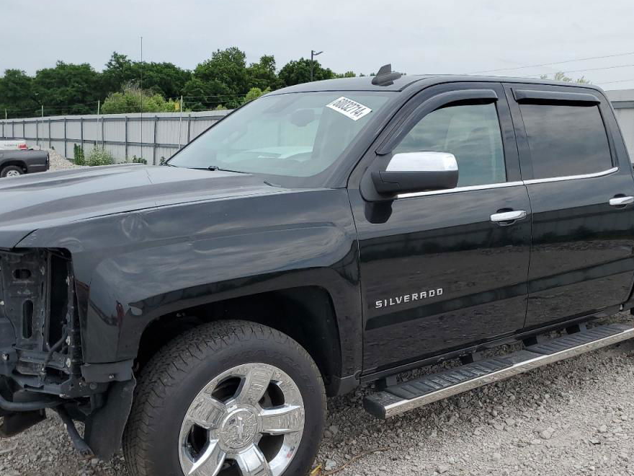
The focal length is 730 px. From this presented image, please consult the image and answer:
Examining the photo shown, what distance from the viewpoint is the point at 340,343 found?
3255 millimetres

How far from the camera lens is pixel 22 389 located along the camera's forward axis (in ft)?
9.55

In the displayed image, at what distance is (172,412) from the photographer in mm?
2755

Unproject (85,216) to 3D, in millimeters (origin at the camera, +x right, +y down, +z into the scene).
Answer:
(-849, -77, 2728)

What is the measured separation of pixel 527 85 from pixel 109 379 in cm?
285

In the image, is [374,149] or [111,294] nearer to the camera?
[111,294]

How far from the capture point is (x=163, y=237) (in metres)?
2.76

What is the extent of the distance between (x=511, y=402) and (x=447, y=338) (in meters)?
1.10

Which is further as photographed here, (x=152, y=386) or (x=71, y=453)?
(x=71, y=453)

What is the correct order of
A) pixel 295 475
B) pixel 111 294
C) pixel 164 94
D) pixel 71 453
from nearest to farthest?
1. pixel 111 294
2. pixel 295 475
3. pixel 71 453
4. pixel 164 94

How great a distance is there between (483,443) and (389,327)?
39.4 inches

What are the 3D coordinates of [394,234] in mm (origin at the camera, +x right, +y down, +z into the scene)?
(354, -15, 3306)

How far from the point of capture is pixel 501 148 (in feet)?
12.8

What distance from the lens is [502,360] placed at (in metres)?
3.93

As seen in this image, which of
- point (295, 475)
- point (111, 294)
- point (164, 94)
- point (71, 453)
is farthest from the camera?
point (164, 94)

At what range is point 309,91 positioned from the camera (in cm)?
413

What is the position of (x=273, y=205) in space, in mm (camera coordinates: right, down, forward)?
(-180, -136, 3058)

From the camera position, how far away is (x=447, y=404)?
4.37 meters

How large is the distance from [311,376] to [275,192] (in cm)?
81

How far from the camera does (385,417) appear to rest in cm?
329

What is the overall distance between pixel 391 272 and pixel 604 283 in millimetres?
1768

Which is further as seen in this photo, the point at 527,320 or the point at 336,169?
the point at 527,320

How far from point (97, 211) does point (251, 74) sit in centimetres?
6682
